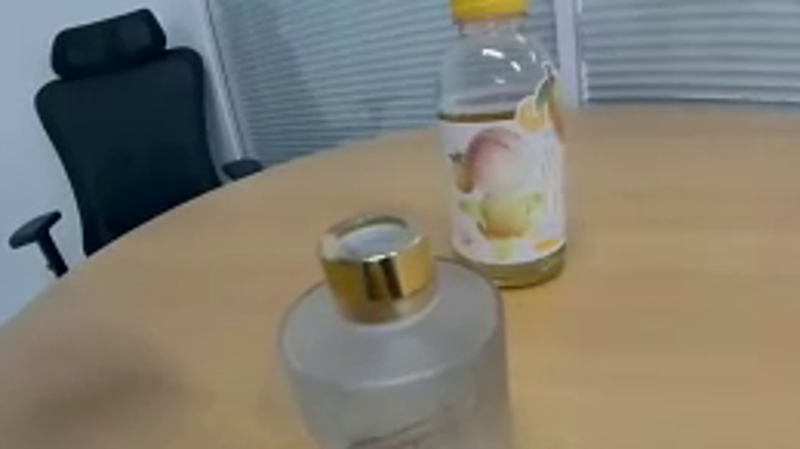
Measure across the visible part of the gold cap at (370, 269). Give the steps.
True span ≈ 2.7 cm
Endpoints: (324, 269), (432, 269)
Span in the image = 432 - 324 = 108 px
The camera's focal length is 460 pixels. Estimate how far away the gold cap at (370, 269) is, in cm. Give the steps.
Depth = focal length × true span / span in the image = 460 × 2.7 / 108 = 11.5 cm
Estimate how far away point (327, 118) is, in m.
1.204
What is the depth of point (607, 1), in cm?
71.9
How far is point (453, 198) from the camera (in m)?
0.267
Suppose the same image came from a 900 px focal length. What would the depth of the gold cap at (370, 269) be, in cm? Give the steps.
Depth = focal length × true span / span in the image = 900 × 2.7 / 108 = 22.5 cm
